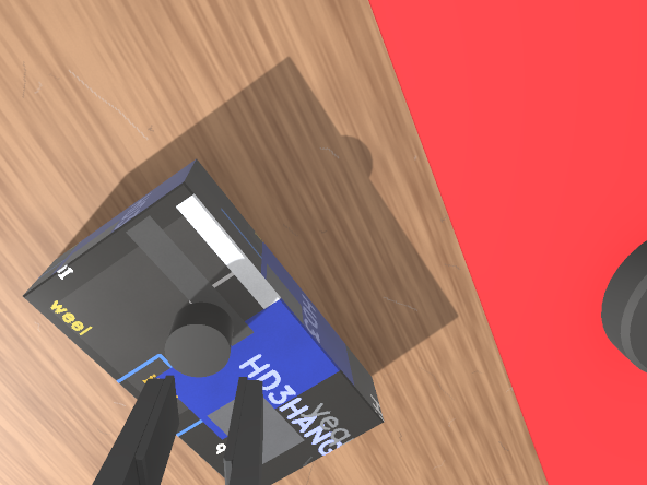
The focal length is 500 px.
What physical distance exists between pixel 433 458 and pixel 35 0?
321 mm

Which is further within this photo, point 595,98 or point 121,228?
point 595,98

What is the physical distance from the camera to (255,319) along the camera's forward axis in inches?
8.80

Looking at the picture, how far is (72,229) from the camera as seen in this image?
237 millimetres

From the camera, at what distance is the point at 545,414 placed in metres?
0.314

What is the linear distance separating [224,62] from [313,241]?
93 mm

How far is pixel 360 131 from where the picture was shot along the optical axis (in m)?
0.231

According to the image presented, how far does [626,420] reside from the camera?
1.055 ft

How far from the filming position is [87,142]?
221 mm

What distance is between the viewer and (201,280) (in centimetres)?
21.3

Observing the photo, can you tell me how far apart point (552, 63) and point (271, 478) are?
0.246m

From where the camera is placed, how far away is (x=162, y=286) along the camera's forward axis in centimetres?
21.3

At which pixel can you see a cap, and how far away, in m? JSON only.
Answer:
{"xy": [199, 340], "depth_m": 0.205}

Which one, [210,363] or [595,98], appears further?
[595,98]

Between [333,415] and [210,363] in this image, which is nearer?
[210,363]

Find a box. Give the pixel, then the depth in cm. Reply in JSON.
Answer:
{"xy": [231, 272], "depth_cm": 21.3}

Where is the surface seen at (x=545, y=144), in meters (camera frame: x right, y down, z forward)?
(0.106, -0.047, 0.242)

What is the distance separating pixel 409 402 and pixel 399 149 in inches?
6.06

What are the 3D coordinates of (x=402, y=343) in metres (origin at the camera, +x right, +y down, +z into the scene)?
(0.044, 0.057, 0.281)
